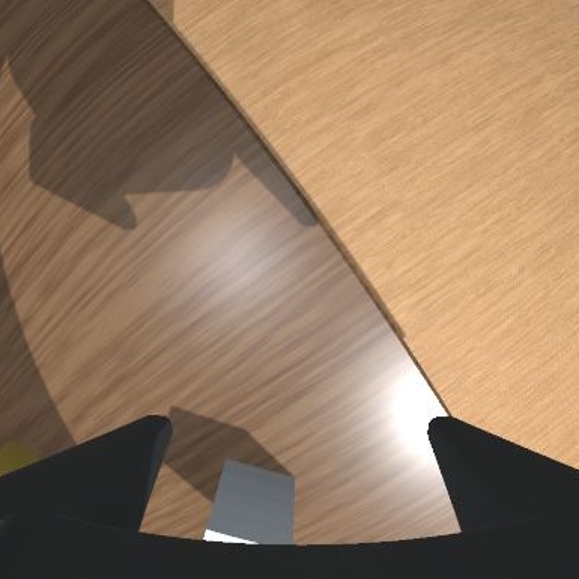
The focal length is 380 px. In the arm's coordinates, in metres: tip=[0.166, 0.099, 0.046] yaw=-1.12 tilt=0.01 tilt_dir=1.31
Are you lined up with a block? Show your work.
Block: pixel (251, 506)
Going straight down, the gripper lands at: (302, 334)
Offset right in the image ≈ -0.022 m
Offset up in the image ≈ -0.074 m
Image right, in the arm's axes = (cos(yaw), sin(yaw)) = (cos(-1.12), sin(-1.12)) = (0.436, -0.900)
Image up, in the arm's axes = (-sin(yaw), cos(yaw)) = (0.900, 0.436)
Move = offset right × image right + offset up × image up = -0.022 × (0.436, -0.900) + (-0.074) × (0.900, 0.436) = (-0.076, -0.012) m
New position = tip + move = (0.166, 0.099) + (-0.076, -0.012) = (0.090, 0.087) m
Length of the move = √((-0.076)² + (-0.012)²) = 0.077 m
Lined up (within 0.02 m)? 0.077 ≥ 0.02, so no
